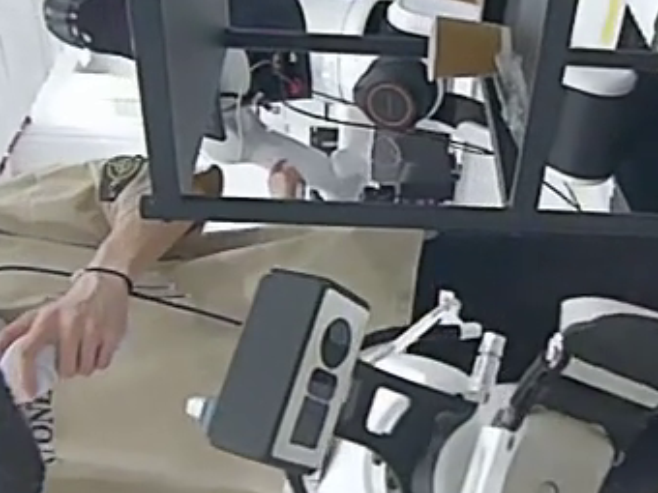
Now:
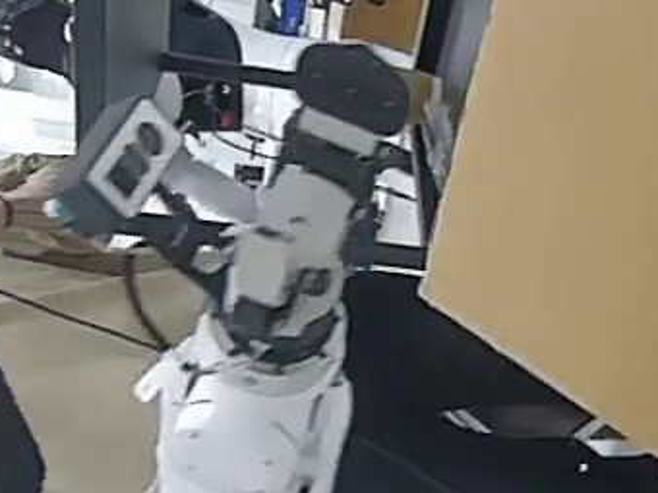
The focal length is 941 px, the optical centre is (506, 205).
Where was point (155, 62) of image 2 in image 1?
[218, 39]
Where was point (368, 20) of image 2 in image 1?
out of view
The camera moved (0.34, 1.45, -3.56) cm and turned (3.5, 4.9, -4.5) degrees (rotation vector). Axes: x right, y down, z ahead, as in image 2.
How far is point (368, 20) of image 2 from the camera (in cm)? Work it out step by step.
Same point in image 1: out of view, so can't triangulate
Estimated depth ≈ 169.3 cm
